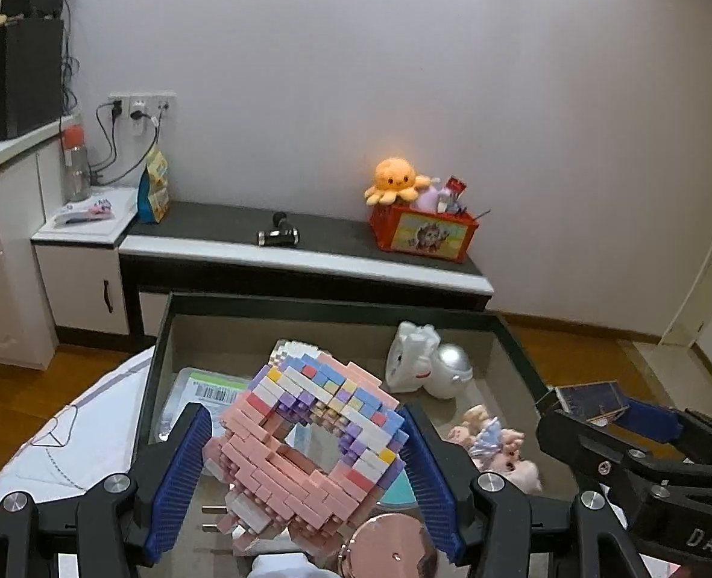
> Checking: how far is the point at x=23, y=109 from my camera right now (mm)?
Around 633mm.
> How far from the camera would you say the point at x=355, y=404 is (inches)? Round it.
Close to 4in.
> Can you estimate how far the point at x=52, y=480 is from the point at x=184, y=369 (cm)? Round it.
Just about 12cm.
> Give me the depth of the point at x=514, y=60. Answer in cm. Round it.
I'd estimate 109cm.
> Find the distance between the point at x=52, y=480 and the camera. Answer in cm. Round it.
Roughly 14cm.
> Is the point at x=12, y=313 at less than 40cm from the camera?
no
